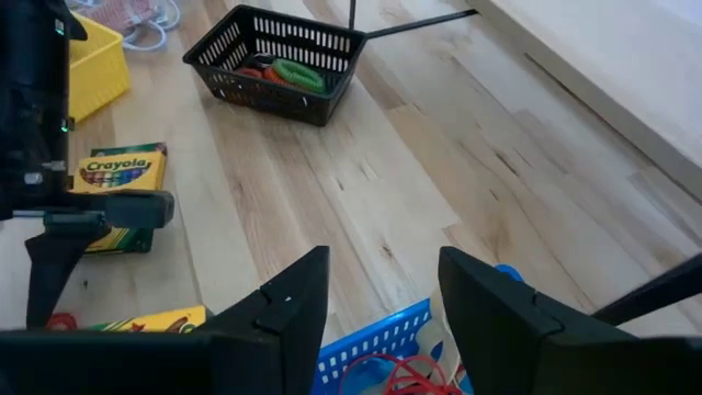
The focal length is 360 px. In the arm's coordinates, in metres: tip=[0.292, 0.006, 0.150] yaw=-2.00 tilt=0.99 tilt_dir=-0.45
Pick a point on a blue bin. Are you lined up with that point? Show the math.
Blue bin: at (373, 350)
Spot straight below the gripper: (363, 350)
Offset right in the image ≈ 0.007 m
Offset up in the image ≈ 0.003 m
Image right, in the arm's axes = (cos(yaw), sin(yaw)) = (cos(-2.00), sin(-2.00)) = (-0.416, -0.909)
Image up, in the arm's axes = (-sin(yaw), cos(yaw)) = (0.909, -0.416)
Move = offset right × image right + offset up × image up = 0.007 × (-0.416, -0.909) + 0.003 × (0.909, -0.416) = (0.000, -0.008) m
New position = tip + move = (0.292, 0.006) + (0.000, -0.008) = (0.292, -0.002) m
Distance to move = √(0.000² + (-0.008)²) = 0.008 m
Lined up (within 0.02 m)? 0.008 < 0.02, so yes
